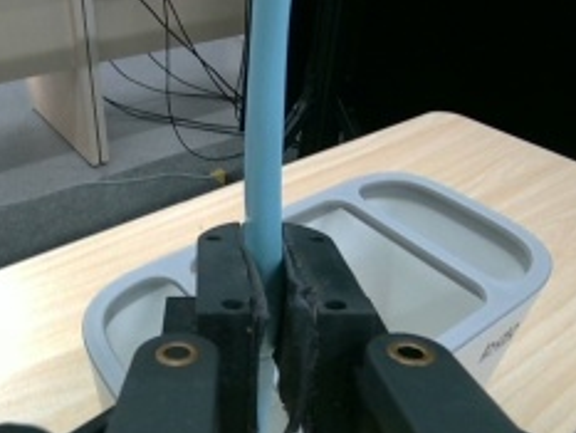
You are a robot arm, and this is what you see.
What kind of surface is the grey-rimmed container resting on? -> It is resting on a light wood-grain tabletop.
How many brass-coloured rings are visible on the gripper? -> Two
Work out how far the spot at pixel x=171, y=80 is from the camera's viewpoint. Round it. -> It's roughly 7 ft from the lens.
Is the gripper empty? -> No
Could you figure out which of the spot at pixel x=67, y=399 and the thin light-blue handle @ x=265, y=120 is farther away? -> The spot at pixel x=67, y=399 is further.
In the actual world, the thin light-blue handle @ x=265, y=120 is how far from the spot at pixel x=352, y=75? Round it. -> Best guess: 5 ft.
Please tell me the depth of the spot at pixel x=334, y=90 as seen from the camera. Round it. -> 5 ft or so.
